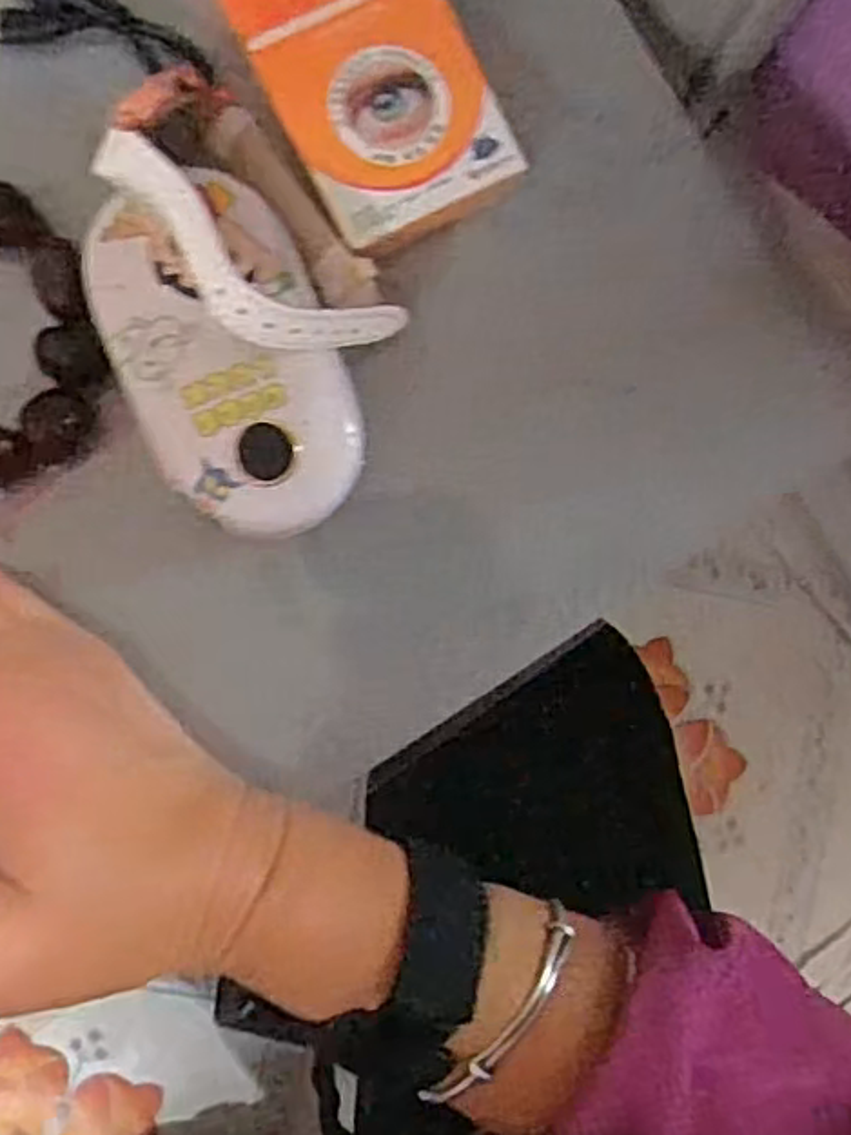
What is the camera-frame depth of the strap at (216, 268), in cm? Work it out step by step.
Opposite edges: (95, 153), (379, 342)
Real span across the line of sight ≈ 8.7 cm
Span in the image = √((379 − 95)² + (342 − 153)²) = 341 px
Focal length ≈ 1020 px
Depth = focal length × real span ÷ span in the image = 1020 × 8.7 ÷ 341 = 26.0 cm
